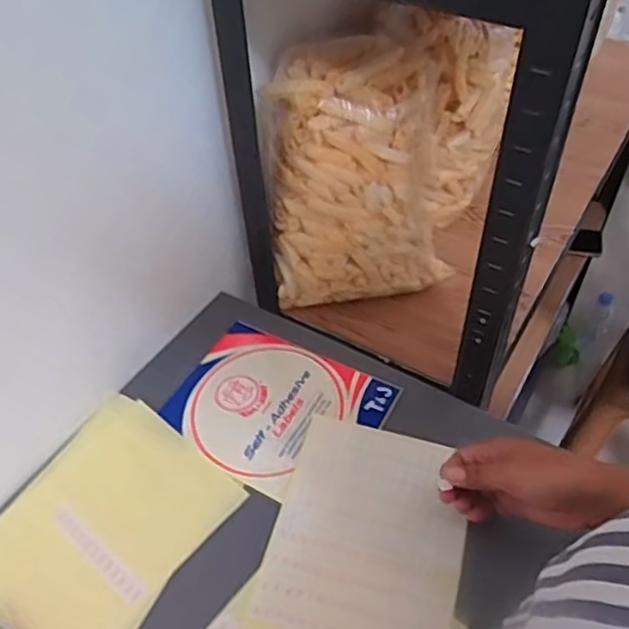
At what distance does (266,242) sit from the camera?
713mm

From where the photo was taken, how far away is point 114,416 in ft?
2.100

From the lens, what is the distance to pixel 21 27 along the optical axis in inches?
22.11

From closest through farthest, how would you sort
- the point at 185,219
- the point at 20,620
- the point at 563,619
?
the point at 563,619 → the point at 20,620 → the point at 185,219

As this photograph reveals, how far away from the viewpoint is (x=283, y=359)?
0.688m

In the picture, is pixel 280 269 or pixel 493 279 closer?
pixel 493 279

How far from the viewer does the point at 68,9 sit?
1.822ft

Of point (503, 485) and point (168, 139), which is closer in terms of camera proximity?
point (503, 485)

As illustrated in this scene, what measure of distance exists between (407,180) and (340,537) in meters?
0.353

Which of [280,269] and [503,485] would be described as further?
[280,269]

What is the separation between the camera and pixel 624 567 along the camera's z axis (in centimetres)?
28.6

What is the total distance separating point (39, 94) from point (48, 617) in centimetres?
45.8

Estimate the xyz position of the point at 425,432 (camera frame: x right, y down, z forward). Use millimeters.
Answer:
(107, 113, 617)

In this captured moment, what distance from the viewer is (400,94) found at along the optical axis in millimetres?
603

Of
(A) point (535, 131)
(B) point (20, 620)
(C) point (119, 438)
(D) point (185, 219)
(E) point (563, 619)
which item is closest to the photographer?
(E) point (563, 619)

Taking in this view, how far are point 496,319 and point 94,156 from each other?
1.394 ft

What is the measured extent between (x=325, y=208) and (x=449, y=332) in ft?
0.705

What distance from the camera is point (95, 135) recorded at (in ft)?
2.087

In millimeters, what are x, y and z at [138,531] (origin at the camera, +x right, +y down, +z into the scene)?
(-155, 191, 567)

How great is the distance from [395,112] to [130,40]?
25.0 centimetres

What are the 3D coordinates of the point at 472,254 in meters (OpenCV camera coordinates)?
(0.210, -0.079, 0.856)

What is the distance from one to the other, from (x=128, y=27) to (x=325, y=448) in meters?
0.423

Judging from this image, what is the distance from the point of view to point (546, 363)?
1573 mm
